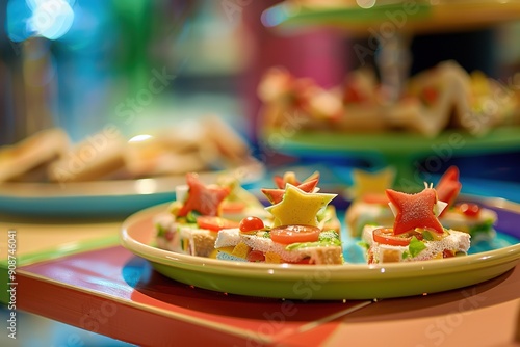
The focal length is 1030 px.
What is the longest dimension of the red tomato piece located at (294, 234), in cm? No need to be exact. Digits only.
2
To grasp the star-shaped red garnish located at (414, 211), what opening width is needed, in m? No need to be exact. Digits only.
0.03
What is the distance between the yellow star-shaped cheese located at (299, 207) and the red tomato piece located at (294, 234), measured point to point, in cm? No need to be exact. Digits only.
2
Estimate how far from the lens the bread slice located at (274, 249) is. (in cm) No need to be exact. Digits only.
48
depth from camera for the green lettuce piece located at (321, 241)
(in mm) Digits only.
482
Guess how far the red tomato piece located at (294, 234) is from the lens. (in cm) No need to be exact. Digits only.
48
